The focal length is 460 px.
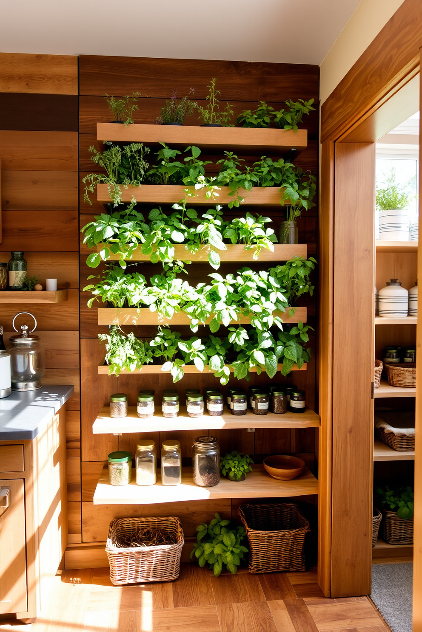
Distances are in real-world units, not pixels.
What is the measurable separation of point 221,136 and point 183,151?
8.9 inches

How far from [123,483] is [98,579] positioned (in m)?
0.53

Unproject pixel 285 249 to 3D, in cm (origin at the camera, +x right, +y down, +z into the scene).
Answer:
(34, -31, 212)

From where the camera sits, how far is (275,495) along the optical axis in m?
2.17

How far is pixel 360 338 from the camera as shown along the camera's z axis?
2.15 m

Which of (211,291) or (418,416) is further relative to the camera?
(211,291)

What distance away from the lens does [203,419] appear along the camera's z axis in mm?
2168

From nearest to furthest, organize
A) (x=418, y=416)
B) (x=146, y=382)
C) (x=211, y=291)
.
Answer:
(x=418, y=416) → (x=211, y=291) → (x=146, y=382)

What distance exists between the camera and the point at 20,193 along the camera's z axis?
2299 millimetres

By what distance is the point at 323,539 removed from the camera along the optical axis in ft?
7.25

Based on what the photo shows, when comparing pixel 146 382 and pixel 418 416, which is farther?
pixel 146 382

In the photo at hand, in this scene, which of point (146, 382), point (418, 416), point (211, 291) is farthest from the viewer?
point (146, 382)

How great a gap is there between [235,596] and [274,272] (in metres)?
1.51

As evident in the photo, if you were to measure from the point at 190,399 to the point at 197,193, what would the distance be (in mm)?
954

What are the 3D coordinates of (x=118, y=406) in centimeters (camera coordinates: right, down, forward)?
(-44, 43, 218)

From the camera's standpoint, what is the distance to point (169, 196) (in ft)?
6.70

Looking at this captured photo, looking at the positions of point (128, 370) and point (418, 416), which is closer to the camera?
point (418, 416)

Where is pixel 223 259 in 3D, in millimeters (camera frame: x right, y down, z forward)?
(57, -257, 2080)

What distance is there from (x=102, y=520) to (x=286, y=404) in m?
1.13

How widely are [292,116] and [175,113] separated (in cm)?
54

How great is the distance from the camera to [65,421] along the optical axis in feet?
7.75

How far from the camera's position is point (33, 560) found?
1.89 metres

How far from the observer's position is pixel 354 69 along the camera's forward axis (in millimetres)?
1846
